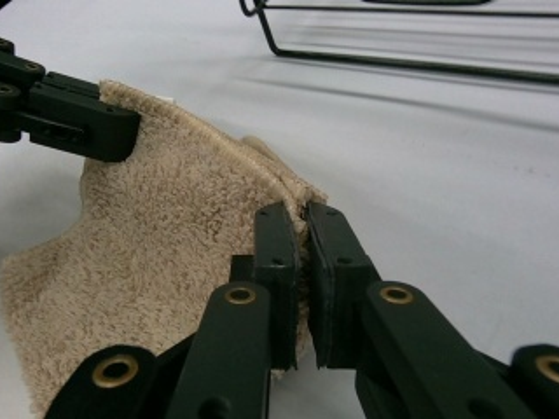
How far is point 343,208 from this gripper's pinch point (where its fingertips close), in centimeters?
5.9

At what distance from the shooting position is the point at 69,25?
15.13 inches

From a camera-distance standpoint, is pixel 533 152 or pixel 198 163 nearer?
pixel 198 163

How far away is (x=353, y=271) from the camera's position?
7.8 centimetres

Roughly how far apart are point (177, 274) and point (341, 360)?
0.086m

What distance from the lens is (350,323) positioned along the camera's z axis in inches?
3.11

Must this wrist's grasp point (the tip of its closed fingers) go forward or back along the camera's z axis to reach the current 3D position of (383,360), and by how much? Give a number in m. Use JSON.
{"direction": "back", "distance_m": 0.051}

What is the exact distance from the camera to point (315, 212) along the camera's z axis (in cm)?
10.6

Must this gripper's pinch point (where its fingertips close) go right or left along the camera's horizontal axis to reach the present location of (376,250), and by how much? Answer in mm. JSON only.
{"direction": "right", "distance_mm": 34}

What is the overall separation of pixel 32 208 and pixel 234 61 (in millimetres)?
160

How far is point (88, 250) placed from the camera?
17.2cm

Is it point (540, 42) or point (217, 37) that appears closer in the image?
point (540, 42)

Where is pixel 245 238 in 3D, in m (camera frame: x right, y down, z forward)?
(-0.011, 0.009, 0.123)

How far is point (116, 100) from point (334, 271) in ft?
0.383

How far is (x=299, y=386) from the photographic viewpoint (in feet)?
0.425

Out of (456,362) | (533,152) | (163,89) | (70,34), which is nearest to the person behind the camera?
(456,362)

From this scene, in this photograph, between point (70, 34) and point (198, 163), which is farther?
point (70, 34)

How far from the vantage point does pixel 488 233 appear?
0.143 metres

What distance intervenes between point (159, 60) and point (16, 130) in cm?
17.5

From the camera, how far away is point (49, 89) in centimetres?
13.8

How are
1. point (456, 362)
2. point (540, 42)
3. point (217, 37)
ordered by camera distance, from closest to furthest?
point (456, 362), point (540, 42), point (217, 37)

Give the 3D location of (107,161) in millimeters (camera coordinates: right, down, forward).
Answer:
(-72, -20, 156)

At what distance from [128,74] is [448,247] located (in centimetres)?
25.9

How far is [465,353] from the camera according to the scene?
5.6 cm

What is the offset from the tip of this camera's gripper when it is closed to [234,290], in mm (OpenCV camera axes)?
(-12, 7, -41)

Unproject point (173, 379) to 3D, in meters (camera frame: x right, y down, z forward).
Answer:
(-0.017, 0.027, 0.060)

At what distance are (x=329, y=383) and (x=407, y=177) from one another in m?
0.091
